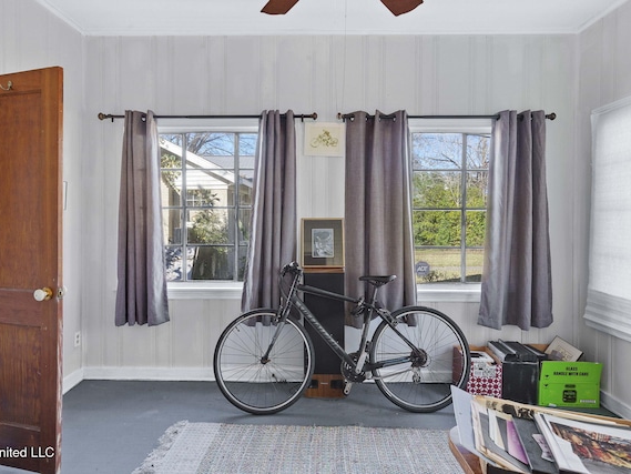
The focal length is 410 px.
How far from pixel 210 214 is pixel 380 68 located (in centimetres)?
167

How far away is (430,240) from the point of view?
3.14 metres

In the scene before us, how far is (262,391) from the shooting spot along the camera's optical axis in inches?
113

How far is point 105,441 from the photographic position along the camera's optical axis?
7.23 feet

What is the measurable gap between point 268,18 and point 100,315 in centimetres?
247

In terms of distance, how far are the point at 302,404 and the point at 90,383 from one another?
61.8 inches

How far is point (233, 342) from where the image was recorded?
3.03 m

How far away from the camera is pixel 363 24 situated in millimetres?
2894

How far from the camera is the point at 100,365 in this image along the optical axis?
10.0 ft

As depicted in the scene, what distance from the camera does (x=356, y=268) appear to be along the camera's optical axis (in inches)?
113

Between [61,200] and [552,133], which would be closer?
[61,200]

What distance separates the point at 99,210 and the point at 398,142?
7.35ft

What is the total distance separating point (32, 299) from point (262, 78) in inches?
80.1

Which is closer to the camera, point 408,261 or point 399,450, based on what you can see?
point 399,450

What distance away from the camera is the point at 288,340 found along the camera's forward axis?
9.87 feet

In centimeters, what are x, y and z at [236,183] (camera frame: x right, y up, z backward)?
(-60, 41, -312)

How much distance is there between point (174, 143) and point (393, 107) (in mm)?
1659

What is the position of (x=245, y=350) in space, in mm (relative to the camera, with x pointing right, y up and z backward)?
(-516, -835, -3026)

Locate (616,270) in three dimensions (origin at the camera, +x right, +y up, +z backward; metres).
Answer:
(1.91, -0.21, -2.63)

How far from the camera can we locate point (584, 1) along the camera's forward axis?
2640mm

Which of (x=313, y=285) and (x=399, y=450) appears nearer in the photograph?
(x=399, y=450)
